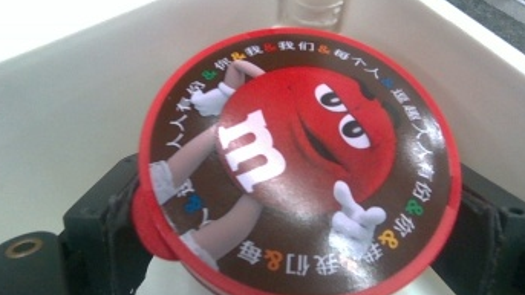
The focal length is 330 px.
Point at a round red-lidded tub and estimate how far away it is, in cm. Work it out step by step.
Position in the image: (297, 199)
Endpoints: (163, 87), (434, 259)
Span in pixels = √((434 - 163)² + (259 - 87)²) = 321 px
Physical span ≈ 5.6 cm
Depth = focal length × physical span / span in pixels = 330 × 5.6 / 321 = 5.8 cm
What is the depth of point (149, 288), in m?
0.120
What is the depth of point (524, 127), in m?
0.074
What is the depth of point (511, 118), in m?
0.075
